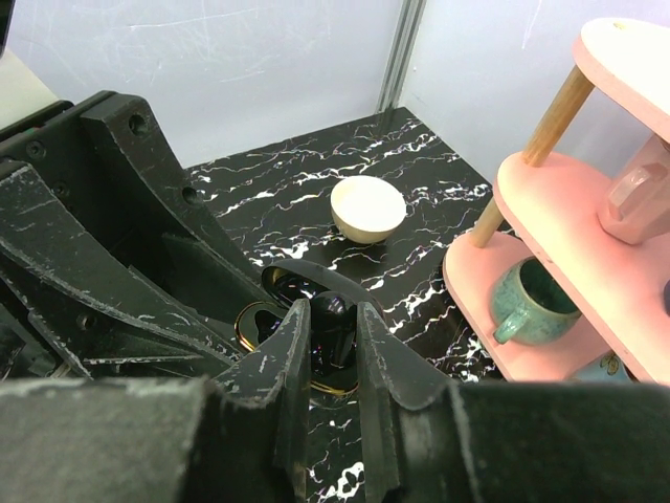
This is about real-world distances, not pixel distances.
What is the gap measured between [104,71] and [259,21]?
0.775 feet

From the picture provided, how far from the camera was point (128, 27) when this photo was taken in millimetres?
530

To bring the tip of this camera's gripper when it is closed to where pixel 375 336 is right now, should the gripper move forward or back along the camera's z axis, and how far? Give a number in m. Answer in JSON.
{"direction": "back", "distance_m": 0.043}

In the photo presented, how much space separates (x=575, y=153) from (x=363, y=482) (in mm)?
558

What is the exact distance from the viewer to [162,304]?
14.3cm

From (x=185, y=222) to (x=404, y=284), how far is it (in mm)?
485

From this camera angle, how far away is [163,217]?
0.159m

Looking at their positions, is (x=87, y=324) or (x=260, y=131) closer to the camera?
(x=87, y=324)

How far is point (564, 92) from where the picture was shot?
1.440ft

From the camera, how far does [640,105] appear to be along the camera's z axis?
1.029 ft

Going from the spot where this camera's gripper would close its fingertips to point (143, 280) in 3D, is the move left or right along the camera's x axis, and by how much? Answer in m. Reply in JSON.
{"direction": "left", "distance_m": 0.066}

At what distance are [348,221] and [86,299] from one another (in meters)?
0.477

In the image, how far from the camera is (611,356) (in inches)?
17.23

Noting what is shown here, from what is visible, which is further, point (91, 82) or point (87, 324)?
point (91, 82)

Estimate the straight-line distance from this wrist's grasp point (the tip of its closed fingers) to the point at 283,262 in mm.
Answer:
29

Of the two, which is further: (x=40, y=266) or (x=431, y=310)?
(x=431, y=310)

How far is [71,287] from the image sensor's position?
0.124m

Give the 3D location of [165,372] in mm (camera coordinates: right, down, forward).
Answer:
(-70, 47, 164)

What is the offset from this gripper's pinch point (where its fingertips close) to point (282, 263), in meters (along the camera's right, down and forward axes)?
(-0.021, -0.016, 0.012)

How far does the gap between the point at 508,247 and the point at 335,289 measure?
572 mm

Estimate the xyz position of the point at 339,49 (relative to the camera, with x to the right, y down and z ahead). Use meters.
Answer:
(0.001, -0.376, 0.745)

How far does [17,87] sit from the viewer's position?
138mm

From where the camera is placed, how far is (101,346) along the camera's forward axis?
0.157 meters

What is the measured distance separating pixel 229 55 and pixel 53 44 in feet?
0.763

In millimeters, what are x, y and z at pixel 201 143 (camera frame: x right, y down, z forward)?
(-241, -198, 716)

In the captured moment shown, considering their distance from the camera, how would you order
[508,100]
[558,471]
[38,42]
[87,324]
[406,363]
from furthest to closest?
[508,100] > [38,42] > [87,324] > [406,363] > [558,471]

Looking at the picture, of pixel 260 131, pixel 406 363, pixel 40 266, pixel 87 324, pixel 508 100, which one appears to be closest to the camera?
pixel 406 363
